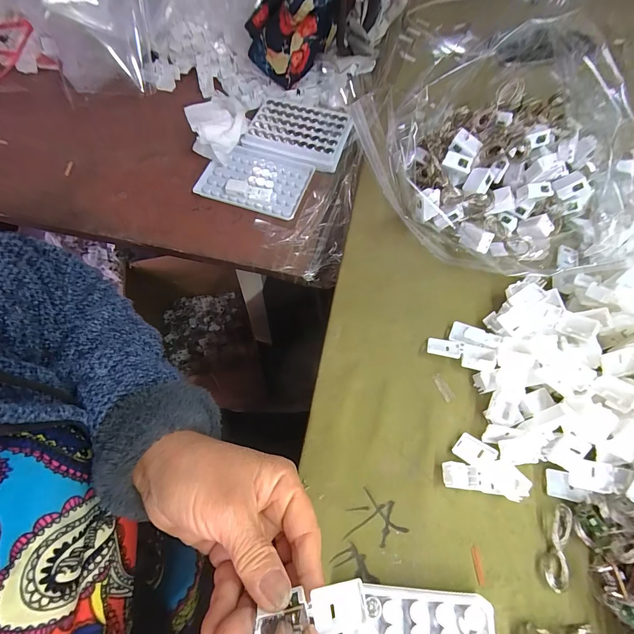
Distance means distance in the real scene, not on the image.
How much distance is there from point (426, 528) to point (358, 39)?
61.0 centimetres

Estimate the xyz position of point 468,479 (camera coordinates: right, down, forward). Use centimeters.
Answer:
(11.3, 12.2, 25.1)

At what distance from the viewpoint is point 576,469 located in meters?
0.25

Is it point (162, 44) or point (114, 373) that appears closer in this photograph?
point (114, 373)

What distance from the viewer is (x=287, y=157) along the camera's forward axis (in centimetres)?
43.5

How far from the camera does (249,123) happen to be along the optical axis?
0.45 m

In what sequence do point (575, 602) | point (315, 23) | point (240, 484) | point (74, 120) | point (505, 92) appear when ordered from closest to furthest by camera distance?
1. point (240, 484)
2. point (575, 602)
3. point (505, 92)
4. point (315, 23)
5. point (74, 120)

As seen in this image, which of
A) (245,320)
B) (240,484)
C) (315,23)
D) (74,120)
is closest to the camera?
(240,484)

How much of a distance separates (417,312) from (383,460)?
13.9cm

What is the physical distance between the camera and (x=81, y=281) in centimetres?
29.5

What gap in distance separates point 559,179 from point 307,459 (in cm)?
34.9

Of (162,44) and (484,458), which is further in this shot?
(162,44)

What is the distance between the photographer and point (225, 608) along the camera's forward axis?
0.17 m

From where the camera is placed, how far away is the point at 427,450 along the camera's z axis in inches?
10.44

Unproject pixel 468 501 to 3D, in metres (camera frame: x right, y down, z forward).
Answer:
(0.112, 0.138, 0.249)

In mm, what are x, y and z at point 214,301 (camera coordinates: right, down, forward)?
(-310, -43, 1027)

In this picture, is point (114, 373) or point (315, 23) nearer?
point (114, 373)

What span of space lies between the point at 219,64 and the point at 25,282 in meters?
0.44

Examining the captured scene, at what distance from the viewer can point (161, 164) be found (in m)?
0.44

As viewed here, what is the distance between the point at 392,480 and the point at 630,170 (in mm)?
428

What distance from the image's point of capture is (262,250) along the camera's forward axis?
0.39 m

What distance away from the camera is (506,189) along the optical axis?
319 mm

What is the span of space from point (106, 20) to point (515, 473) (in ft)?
2.41
